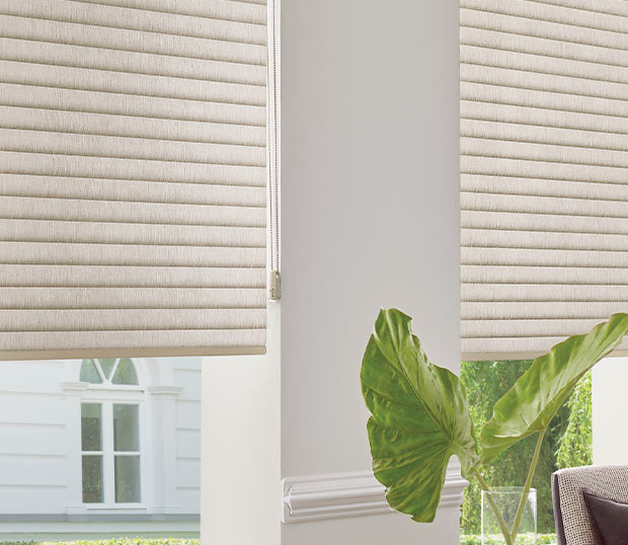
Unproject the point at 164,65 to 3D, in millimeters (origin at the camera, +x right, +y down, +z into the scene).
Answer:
(-328, -454, 2564)

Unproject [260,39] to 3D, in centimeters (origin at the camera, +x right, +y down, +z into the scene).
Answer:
(-12, -53, 267)

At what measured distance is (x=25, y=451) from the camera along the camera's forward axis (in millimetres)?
4640

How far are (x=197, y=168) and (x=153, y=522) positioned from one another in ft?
8.67

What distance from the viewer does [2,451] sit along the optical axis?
465cm

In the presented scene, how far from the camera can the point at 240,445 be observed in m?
2.68

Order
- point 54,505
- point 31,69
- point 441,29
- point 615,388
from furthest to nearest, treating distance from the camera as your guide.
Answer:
point 54,505 > point 615,388 > point 441,29 > point 31,69

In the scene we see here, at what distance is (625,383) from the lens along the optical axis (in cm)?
348

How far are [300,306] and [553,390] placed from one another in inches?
38.5

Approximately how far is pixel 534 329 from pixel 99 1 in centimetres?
141

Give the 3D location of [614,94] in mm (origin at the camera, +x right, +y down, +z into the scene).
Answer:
(864, -511, 3332)

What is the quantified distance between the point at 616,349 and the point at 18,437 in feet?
8.18

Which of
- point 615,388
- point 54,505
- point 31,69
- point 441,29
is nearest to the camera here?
point 31,69

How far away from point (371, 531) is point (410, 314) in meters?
0.52

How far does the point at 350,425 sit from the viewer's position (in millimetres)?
2653

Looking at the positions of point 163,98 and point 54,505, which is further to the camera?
point 54,505

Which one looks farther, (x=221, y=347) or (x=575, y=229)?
(x=575, y=229)

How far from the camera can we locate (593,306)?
3237mm

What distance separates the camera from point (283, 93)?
8.58ft

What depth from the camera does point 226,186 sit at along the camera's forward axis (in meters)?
2.62

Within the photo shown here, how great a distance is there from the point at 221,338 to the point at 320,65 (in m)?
0.67

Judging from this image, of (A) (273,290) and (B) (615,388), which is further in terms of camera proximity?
(B) (615,388)

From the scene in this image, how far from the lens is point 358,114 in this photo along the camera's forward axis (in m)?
2.72
